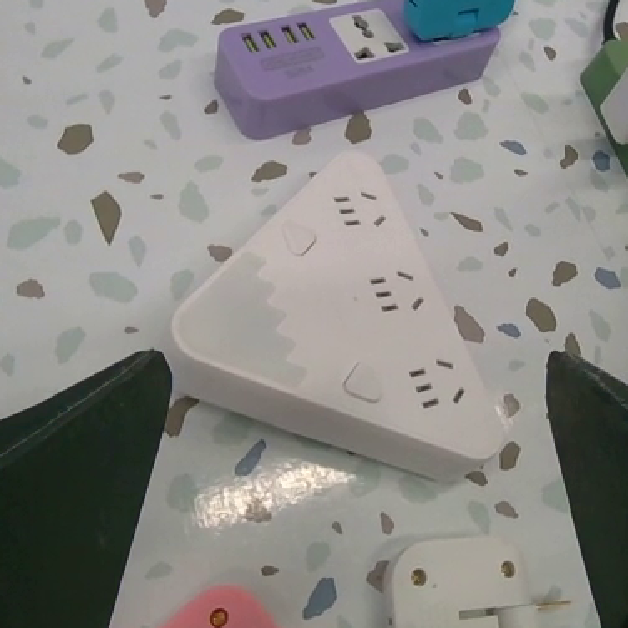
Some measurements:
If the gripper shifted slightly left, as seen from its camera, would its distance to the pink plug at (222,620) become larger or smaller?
smaller
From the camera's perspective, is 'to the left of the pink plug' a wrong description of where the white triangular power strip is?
yes
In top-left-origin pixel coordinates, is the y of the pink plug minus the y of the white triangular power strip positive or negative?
positive
